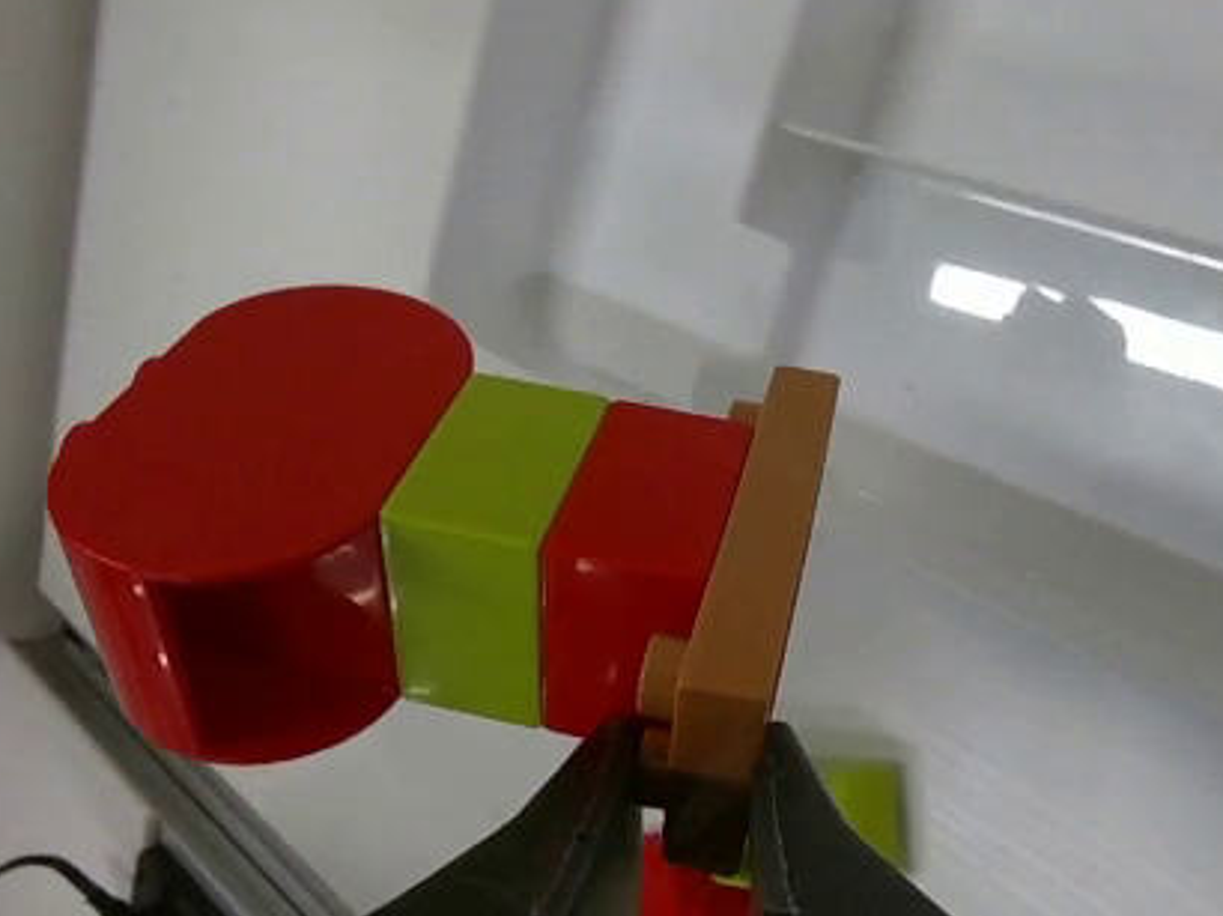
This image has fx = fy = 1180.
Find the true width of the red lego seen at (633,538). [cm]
1.9 centimeters
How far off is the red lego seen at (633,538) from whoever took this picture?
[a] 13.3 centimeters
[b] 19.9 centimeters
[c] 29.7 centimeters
[a]
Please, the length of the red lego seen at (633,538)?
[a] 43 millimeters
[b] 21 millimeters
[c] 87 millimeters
[a]
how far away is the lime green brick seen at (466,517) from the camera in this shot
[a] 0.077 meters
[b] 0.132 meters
[b]
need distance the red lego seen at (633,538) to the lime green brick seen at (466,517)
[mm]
19 millimeters
